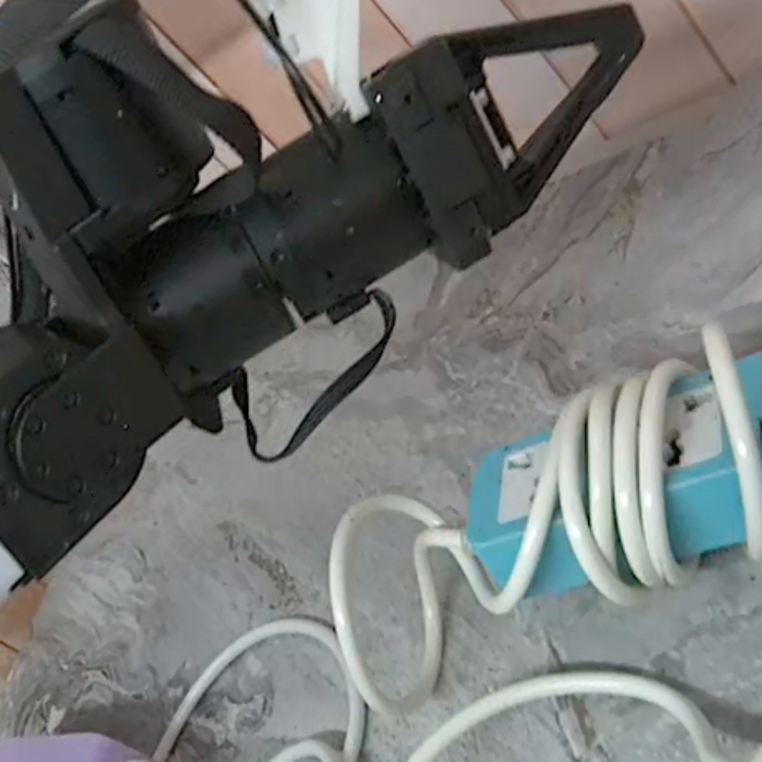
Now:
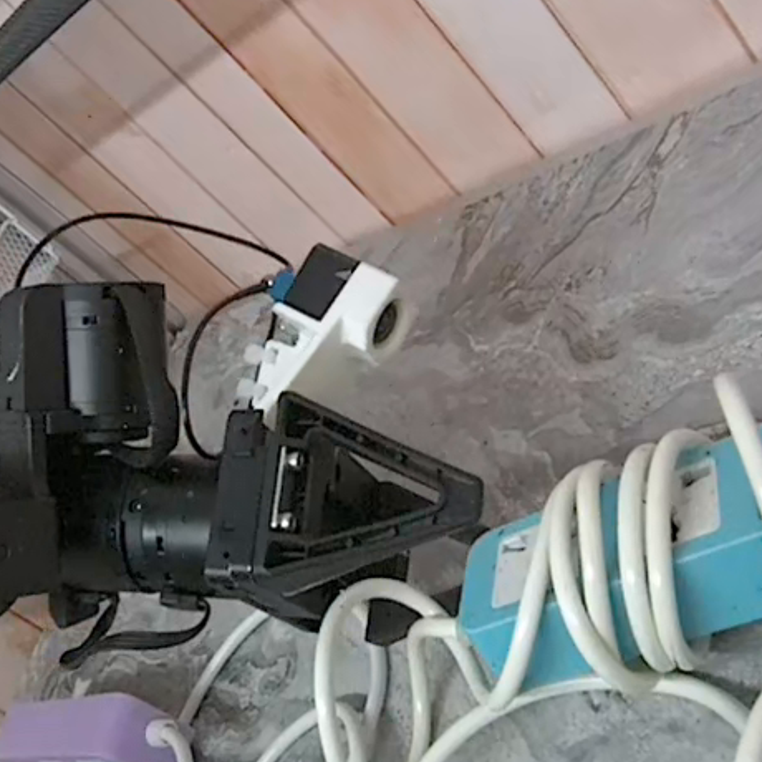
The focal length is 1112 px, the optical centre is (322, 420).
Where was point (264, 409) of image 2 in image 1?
moved
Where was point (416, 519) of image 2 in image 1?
moved
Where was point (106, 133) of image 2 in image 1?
hidden
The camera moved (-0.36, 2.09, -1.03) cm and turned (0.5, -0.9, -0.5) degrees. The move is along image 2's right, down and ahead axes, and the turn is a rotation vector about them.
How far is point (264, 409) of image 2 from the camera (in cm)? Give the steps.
Same point in image 1: it moved, so can't triangulate
Estimated depth ≈ 43.9 cm
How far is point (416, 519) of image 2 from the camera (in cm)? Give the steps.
Same point in image 1: it moved, so can't triangulate
Estimated depth ≈ 44.1 cm
